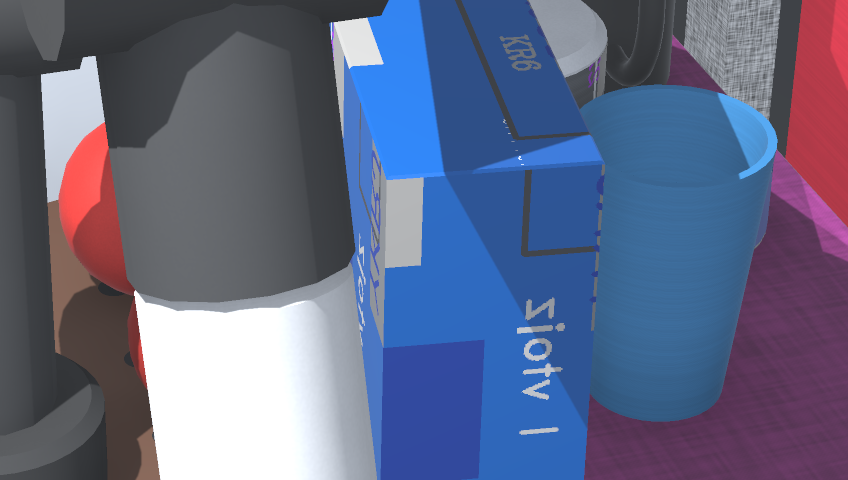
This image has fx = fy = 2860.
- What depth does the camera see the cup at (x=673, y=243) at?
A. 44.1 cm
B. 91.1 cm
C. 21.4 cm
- B.
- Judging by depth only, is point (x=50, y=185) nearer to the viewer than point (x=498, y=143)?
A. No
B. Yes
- A.
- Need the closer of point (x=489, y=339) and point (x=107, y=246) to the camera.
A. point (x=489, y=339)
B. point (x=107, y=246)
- A.
